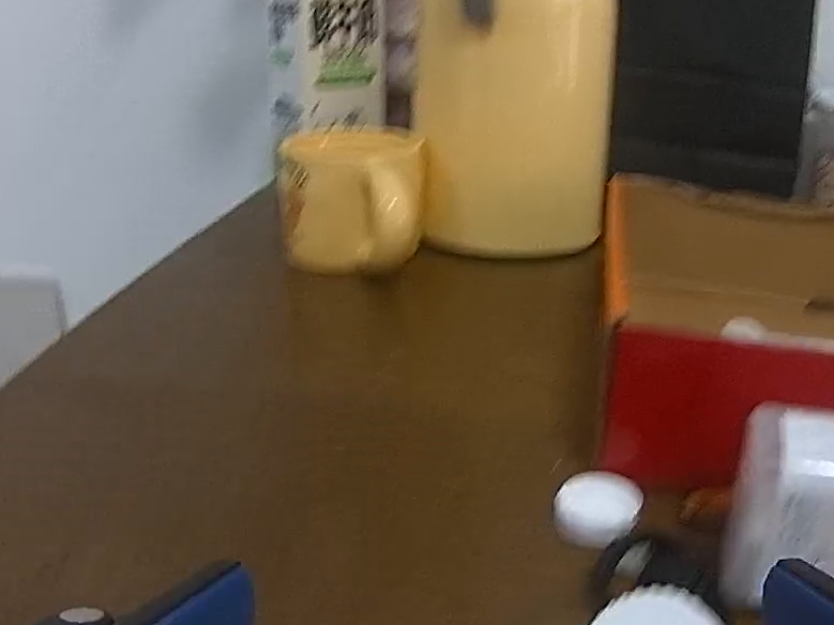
1. If this image loads line by line from the top down, which of the small white cap at (599, 508) or the yellow jug at (521, 62) appears on screen first?
(A) the small white cap
(B) the yellow jug
B
2. If the camera focused exactly on the small white cap at (599, 508), would the yellow jug at (521, 62) be blurred because it lies in front of the focus or behind the focus?
(A) behind the focus
(B) in front of the focus
A
